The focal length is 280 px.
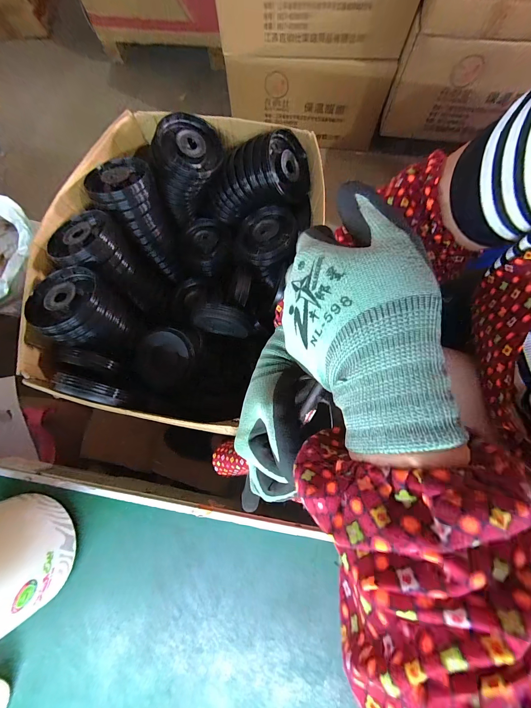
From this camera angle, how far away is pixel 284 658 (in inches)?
15.26

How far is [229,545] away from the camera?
16.43 inches

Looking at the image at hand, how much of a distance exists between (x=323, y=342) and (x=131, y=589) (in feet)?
1.60

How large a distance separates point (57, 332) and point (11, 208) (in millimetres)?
804

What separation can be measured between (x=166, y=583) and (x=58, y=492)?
21.4cm

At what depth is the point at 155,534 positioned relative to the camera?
425 millimetres

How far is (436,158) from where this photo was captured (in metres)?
0.25

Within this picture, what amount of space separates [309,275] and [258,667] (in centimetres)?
52.5

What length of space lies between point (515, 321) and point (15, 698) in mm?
733

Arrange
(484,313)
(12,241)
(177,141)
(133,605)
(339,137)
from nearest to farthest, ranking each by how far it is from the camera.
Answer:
1. (484,313)
2. (133,605)
3. (177,141)
4. (12,241)
5. (339,137)

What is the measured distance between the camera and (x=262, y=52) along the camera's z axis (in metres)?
1.45

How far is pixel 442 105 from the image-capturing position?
1.41 m

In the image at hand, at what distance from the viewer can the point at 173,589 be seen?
40.8 cm

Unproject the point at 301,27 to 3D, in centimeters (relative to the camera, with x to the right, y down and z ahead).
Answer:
(17.7, -161.1, 139.1)

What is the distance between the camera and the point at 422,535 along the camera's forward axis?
11.2 centimetres

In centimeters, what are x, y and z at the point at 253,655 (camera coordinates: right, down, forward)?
(-1.6, 41.7, 39.0)

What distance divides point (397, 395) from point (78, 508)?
50.7 centimetres

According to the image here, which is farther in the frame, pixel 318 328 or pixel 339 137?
pixel 339 137

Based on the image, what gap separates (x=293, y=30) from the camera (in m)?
1.40

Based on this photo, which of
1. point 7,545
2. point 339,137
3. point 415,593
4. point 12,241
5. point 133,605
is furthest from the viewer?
point 339,137

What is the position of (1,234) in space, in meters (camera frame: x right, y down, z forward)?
(-1.093, -0.493, 1.168)
